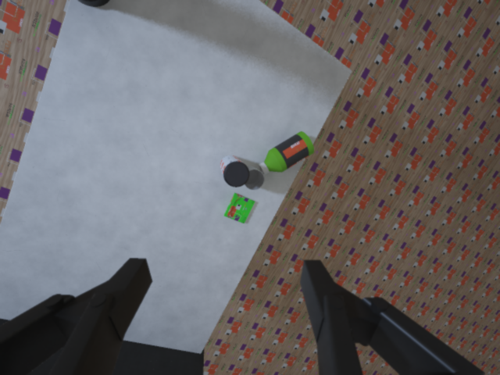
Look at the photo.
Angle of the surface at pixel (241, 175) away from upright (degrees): 90
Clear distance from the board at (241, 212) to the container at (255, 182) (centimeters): 3.5
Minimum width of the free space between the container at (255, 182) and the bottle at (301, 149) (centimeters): 0.6
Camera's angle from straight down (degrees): 18
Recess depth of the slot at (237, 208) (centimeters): 0.4
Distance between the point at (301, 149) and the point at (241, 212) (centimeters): 23.3
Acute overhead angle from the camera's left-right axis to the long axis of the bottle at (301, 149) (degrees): 30
